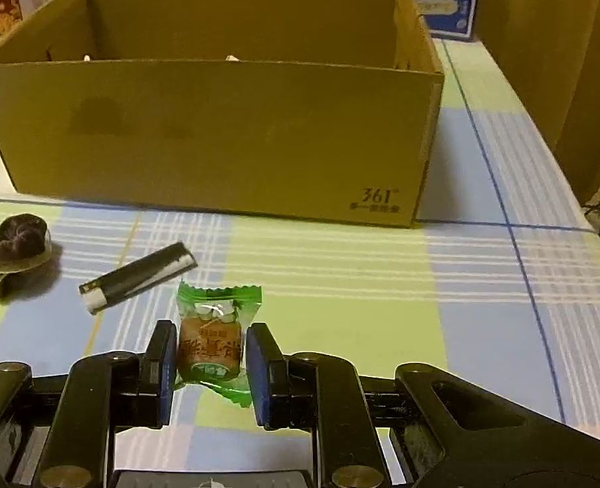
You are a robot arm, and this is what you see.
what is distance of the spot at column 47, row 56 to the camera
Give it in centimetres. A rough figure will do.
Measured from the camera, the spot at column 47, row 56 is 39 centimetres away.
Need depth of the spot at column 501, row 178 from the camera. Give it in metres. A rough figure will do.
The estimated depth of the spot at column 501, row 178 from the camera is 0.42 metres.
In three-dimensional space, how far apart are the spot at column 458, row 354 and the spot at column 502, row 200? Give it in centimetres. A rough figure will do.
A straight line from the spot at column 458, row 354 to the spot at column 502, row 200 would be 16 centimetres long.
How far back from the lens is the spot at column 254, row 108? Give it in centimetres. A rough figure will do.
From the lens, the spot at column 254, row 108 is about 30 centimetres away.
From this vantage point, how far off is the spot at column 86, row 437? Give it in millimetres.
The spot at column 86, row 437 has a depth from the camera of 64 millimetres.
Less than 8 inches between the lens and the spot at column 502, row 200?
no
